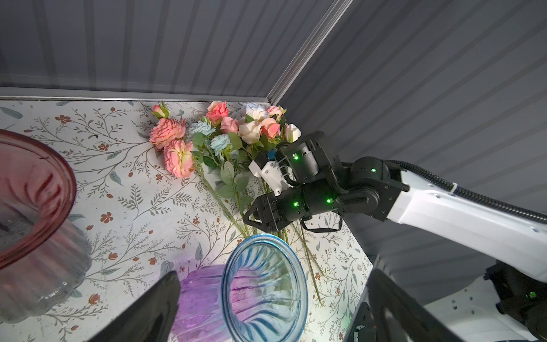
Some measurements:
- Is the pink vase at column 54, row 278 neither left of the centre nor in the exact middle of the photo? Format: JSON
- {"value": "no"}
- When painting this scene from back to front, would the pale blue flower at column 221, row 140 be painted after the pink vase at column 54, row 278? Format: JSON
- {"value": "no"}
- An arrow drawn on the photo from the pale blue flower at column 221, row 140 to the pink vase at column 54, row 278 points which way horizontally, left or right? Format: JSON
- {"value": "left"}
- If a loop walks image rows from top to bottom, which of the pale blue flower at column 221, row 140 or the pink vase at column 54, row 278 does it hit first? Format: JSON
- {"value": "the pale blue flower"}
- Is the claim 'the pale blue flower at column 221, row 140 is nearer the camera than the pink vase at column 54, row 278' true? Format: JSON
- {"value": "no"}
